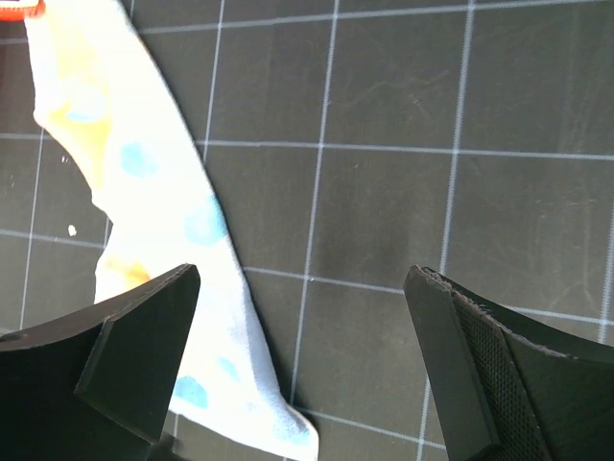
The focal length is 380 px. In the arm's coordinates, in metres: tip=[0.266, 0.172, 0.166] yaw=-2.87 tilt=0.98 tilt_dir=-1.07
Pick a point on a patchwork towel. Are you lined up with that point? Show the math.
Patchwork towel: at (106, 103)
Going straight down, the gripper lands at: (368, 266)
Gap right in the picture ≈ -0.251 m
Gap up in the picture ≈ 0.155 m
Picture right, in the arm's axes = (cos(yaw), sin(yaw)) = (cos(-2.87), sin(-2.87)) = (-0.963, -0.268)
Picture up, in the arm's axes = (-sin(yaw), cos(yaw)) = (0.268, -0.963)
Move = gap right * picture right + gap up * picture up = -0.251 * (-0.963, -0.268) + 0.155 * (0.268, -0.963) = (0.283, -0.082) m
Goal = tip + move = (0.266, 0.172) + (0.283, -0.082) = (0.549, 0.090) m
Distance to move = sqrt(0.283^2 + (-0.082)^2) = 0.295 m
Lined up (within 0.02 m)? 0.295 >= 0.02, so no
